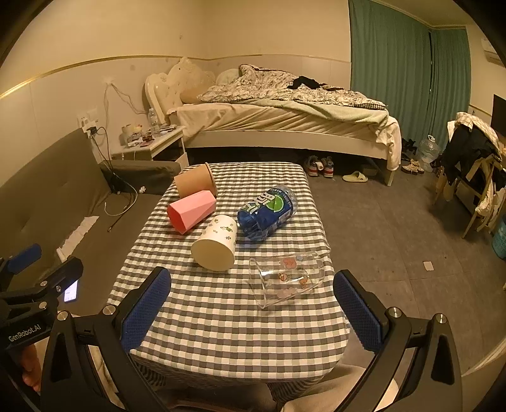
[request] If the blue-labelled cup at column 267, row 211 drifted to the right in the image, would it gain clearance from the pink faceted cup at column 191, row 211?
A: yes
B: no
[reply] A: yes
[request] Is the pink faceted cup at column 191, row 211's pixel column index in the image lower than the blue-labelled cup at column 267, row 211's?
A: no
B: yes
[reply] B: yes
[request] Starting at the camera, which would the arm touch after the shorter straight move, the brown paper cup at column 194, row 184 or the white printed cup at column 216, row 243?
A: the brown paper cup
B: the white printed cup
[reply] B: the white printed cup
